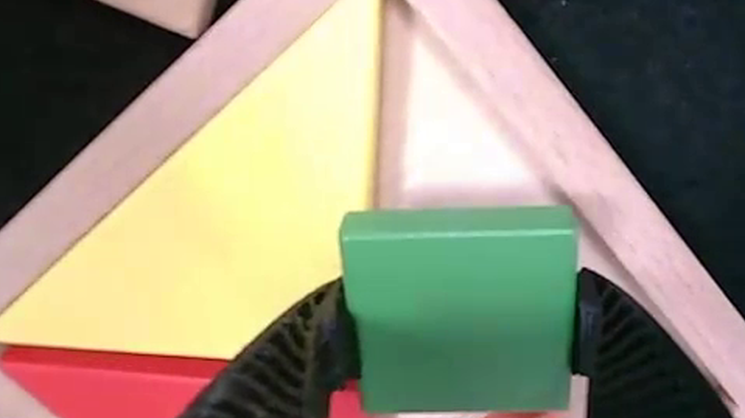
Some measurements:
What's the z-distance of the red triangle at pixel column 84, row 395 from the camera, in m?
0.133 metres
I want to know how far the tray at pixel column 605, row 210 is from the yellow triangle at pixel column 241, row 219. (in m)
0.064 metres
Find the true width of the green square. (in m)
0.041 metres
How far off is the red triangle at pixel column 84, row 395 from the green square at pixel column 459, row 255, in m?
0.079 metres
